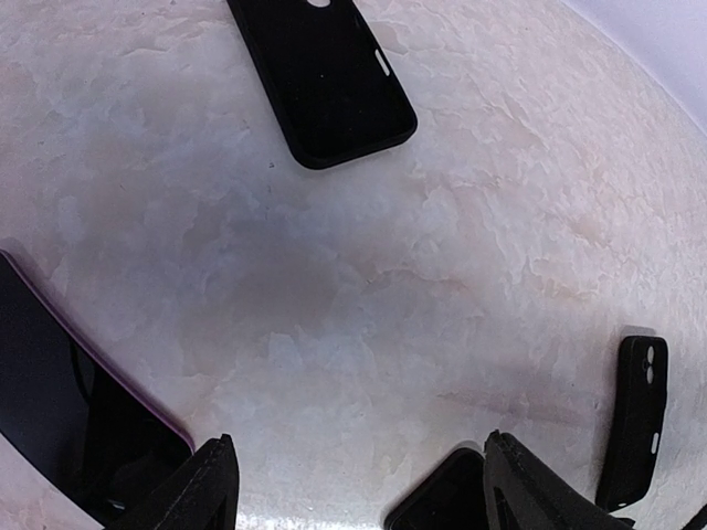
the spot at (346, 375) camera distance: 19.0 centimeters
the spot at (273, 342) camera distance: 18.1 centimeters
the spot at (143, 447) camera distance: 14.8 centimeters
the spot at (27, 232) camera distance: 14.8 centimeters
the spot at (432, 507) camera distance: 19.1 centimeters
